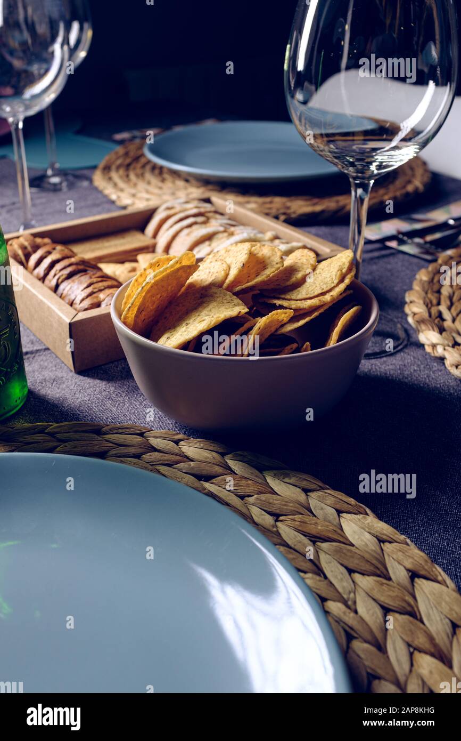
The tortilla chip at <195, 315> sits 651 millimeters from the camera.
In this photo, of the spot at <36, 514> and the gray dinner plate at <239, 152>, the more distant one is the gray dinner plate at <239, 152>.
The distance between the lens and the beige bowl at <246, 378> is 630 millimeters.
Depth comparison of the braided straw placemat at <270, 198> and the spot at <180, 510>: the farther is the braided straw placemat at <270, 198>.
